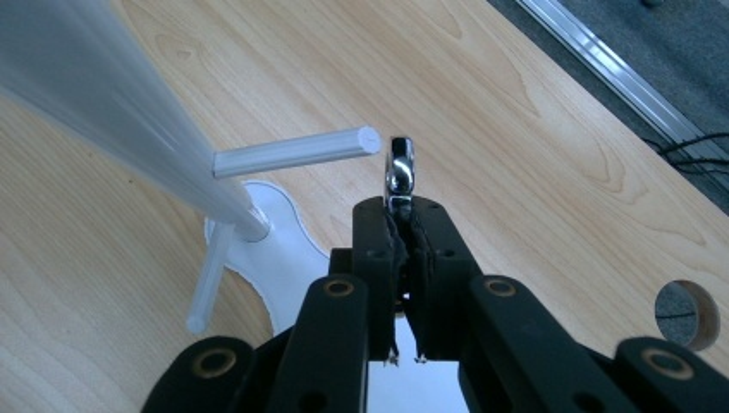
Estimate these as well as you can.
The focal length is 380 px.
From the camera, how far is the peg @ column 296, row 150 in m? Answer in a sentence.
That's 0.094m.

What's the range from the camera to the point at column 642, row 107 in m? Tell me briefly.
1.102m.

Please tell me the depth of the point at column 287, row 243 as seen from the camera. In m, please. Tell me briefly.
Approximately 0.235m.

